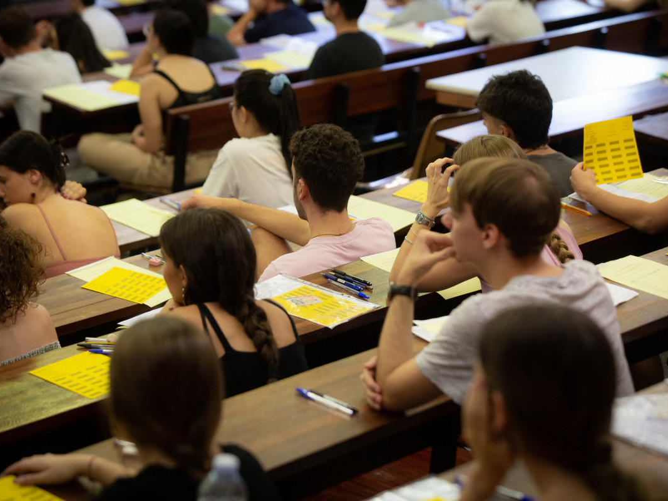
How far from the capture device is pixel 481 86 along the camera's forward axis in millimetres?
8379

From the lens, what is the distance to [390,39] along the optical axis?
11.8 m

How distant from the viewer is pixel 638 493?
1.98 m

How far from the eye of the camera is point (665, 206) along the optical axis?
5.23m

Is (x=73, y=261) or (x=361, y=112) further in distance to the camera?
(x=361, y=112)

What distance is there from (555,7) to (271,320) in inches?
438

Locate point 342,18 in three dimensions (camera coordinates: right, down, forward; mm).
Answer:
(52, -1491, 9820)

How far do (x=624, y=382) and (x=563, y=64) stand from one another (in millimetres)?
6515

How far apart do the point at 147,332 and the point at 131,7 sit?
15.8 metres

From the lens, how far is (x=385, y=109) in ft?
33.6

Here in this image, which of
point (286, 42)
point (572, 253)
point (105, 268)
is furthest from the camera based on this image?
point (286, 42)

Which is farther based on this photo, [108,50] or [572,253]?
[108,50]

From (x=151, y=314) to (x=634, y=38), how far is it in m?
8.53

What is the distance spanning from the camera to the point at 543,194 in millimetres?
2971

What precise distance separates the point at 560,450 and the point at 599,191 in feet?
11.4

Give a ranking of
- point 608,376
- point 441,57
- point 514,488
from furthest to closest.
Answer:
1. point 441,57
2. point 514,488
3. point 608,376

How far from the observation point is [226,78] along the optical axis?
393 inches

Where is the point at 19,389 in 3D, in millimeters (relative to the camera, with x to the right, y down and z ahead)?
(-730, 324, 3553)

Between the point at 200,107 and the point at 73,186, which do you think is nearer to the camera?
the point at 73,186

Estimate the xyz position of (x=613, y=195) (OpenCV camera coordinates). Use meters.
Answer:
(1.00, -0.20, 5.48)

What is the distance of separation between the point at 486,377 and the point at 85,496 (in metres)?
0.87

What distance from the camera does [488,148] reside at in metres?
4.31

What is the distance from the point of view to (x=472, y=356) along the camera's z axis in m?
2.90
